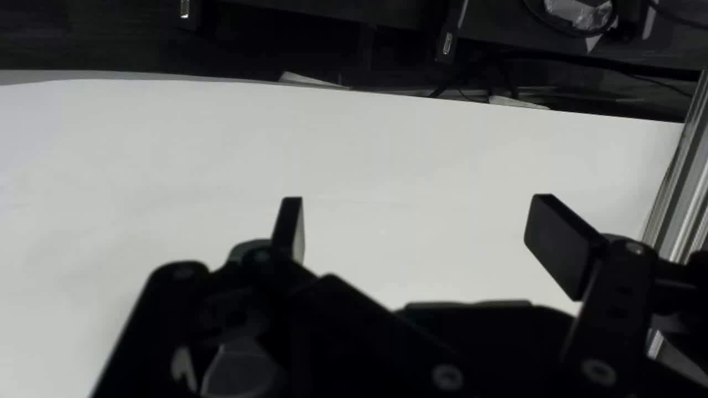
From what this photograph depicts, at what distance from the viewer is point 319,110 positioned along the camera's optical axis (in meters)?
0.36

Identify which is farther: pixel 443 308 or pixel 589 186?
pixel 589 186

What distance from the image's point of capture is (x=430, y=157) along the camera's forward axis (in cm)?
39.3

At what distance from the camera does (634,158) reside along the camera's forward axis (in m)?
0.42

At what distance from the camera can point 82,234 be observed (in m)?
0.37

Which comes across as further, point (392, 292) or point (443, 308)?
point (392, 292)

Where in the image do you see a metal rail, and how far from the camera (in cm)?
[678, 182], 43.5 cm

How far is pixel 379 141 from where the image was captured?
381 mm

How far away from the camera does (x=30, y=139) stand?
33.6 cm

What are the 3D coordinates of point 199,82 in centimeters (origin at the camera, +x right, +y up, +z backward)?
(-13.2, 10.0, -34.3)

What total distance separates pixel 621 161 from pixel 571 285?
361mm

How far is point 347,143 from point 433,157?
0.279ft

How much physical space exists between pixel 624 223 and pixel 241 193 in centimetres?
40.8

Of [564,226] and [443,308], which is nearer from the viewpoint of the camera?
[443,308]

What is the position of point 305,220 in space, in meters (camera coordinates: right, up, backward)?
(-0.050, -0.020, -0.396)

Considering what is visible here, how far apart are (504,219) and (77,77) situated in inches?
16.17

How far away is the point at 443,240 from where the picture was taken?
16.69 inches

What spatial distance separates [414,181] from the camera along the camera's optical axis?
1.306 feet
